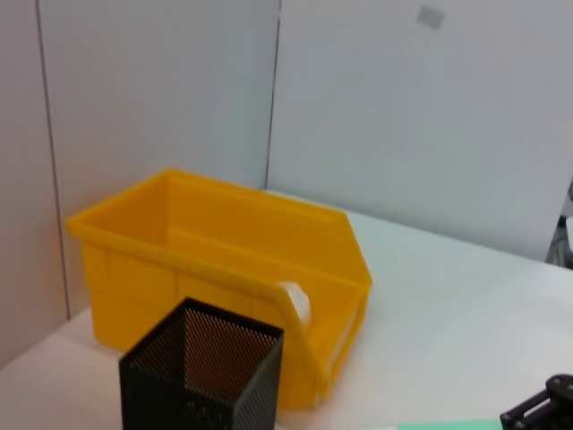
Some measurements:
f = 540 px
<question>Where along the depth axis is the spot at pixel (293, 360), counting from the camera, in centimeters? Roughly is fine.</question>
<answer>37 centimeters from the camera.</answer>
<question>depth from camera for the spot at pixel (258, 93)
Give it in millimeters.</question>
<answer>Close to 706 millimeters.</answer>
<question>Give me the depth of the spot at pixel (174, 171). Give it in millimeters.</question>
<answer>I'd estimate 493 millimeters.</answer>
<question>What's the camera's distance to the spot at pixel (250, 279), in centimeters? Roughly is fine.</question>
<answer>The camera is 36 centimeters from the spot at pixel (250, 279).</answer>
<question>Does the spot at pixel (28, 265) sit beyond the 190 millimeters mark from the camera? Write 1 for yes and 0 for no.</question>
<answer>1</answer>
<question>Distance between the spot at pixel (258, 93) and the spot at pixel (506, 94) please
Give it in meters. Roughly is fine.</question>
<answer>Looks like 0.30 meters.</answer>
